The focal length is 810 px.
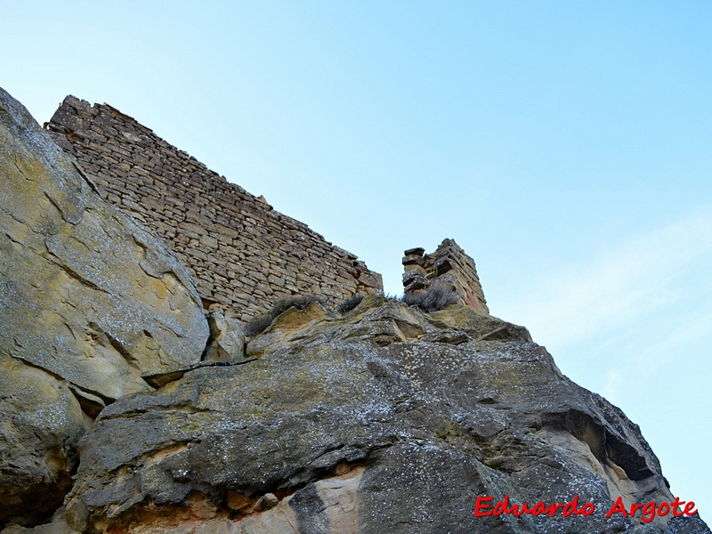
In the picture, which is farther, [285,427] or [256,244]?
[256,244]

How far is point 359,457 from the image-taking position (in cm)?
399

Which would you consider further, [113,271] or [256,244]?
[256,244]

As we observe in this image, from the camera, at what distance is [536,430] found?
4316 millimetres

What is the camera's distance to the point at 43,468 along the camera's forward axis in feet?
13.6

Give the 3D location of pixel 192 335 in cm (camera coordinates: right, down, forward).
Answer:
(-116, 49, 576)

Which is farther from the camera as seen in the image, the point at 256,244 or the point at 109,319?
the point at 256,244

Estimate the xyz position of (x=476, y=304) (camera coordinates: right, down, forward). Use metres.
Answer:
(1.37, 0.43, 9.22)

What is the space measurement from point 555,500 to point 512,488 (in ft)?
0.68

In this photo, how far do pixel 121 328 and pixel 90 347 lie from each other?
1.08ft

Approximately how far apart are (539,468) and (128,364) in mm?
2605

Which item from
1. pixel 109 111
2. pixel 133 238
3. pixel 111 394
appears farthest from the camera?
pixel 109 111

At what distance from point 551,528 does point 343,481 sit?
98 cm

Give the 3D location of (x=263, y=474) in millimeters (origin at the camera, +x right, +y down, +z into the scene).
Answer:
(-453, 1021, 3992)

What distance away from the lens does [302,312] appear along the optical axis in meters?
6.26

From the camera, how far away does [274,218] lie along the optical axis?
29.6ft

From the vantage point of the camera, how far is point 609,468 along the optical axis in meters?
4.52

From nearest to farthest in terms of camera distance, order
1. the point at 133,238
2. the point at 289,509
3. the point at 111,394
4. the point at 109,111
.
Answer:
the point at 289,509
the point at 111,394
the point at 133,238
the point at 109,111

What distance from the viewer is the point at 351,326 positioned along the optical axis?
5.48 meters

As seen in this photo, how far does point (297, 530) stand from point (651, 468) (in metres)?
2.18

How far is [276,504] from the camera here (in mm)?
3887

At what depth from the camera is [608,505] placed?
3781 mm

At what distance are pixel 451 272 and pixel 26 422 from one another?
559 centimetres
